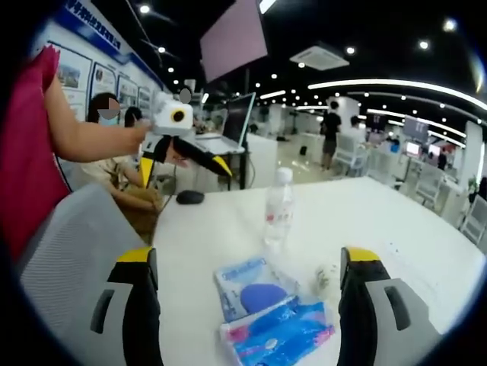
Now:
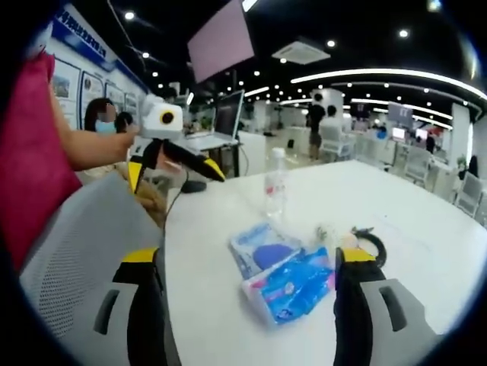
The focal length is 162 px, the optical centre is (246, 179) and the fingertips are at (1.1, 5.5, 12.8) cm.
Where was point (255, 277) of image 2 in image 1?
[238, 321]
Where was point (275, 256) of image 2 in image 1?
[266, 299]
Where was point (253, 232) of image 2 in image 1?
[245, 265]
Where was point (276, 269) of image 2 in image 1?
[263, 316]
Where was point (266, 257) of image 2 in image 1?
[255, 299]
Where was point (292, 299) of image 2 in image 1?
[273, 352]
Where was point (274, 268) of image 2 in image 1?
[261, 313]
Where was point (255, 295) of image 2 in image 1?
[229, 347]
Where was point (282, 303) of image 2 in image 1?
[259, 358]
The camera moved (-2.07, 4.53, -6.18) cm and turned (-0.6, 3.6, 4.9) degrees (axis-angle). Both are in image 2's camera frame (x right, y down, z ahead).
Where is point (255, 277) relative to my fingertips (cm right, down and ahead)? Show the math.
Match in image 1: (238, 321)
Lens distortion: too large to triangulate
Estimated depth ≈ 22.8 cm
Right of the camera ≈ 1.4 cm
Down from the camera ≈ 15.8 cm
Offset = (right, down, depth) − fingertips = (1.4, 15.8, 22.8) − (1.1, 5.5, 12.8) = (0.3, 10.3, 10.0) cm
Is that point where the fingertips would close? no
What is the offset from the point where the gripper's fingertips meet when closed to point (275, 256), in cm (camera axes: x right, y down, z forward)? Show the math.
Match in image 1: (266, 299)
Lens distortion: too large to triangulate
Estimated depth ≈ 27.5 cm
Right of the camera ≈ 5.4 cm
Down from the camera ≈ 14.4 cm
Offset = (right, down, depth) − fingertips = (5.4, 14.4, 27.5) − (1.1, 5.5, 12.8) = (4.3, 8.9, 14.7) cm
Is that point where the fingertips would close? no
